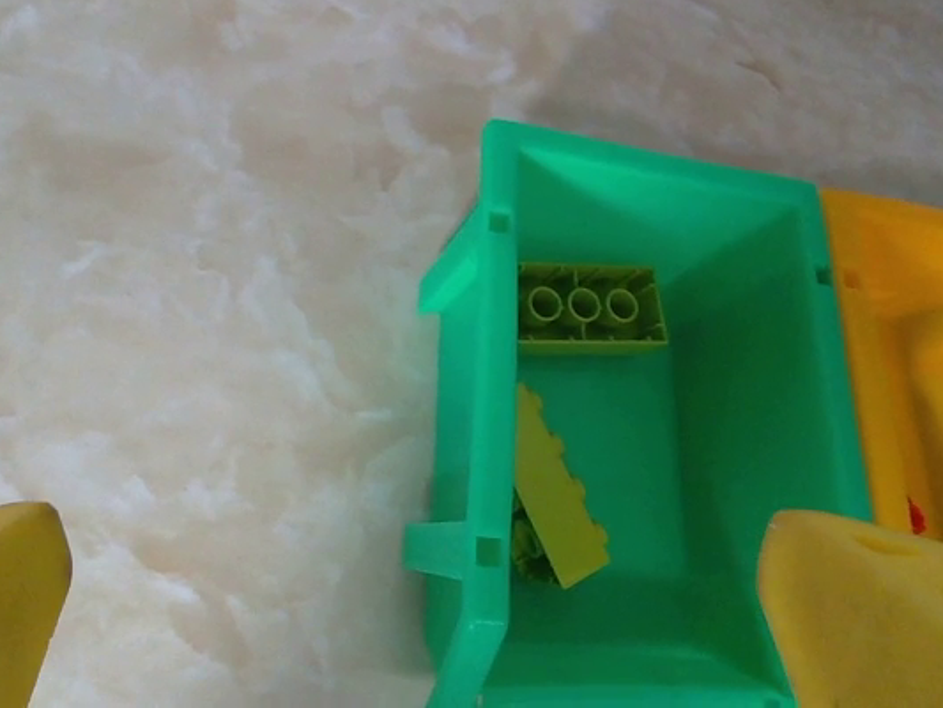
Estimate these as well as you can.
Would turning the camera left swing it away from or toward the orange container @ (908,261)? Away from.
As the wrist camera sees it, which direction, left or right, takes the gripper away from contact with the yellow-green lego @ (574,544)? Left.
